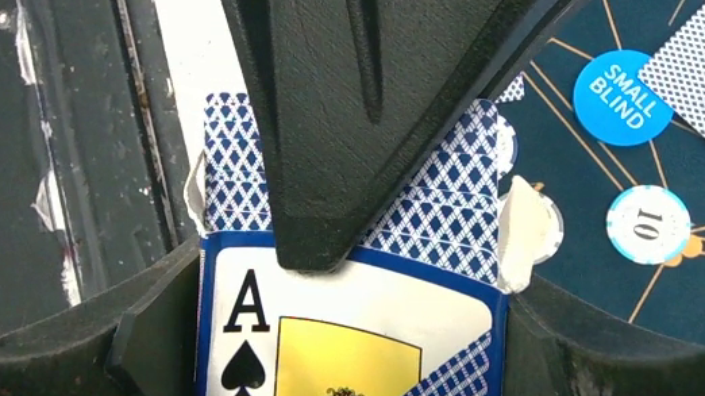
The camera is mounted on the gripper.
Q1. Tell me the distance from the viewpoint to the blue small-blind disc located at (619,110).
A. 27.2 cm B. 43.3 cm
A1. A

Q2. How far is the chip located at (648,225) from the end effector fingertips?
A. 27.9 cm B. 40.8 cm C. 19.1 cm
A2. C

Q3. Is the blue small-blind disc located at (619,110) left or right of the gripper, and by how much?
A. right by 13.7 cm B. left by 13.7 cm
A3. A

